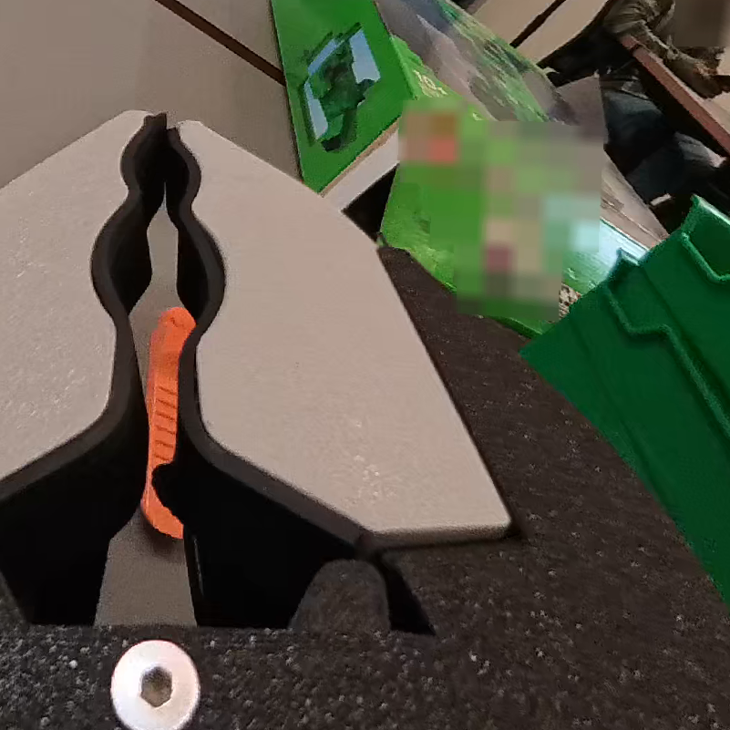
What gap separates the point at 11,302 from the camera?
78 mm

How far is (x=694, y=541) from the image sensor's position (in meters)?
0.226

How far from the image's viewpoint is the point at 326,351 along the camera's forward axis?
8.4 cm

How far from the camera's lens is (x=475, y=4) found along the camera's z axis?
3.836 metres
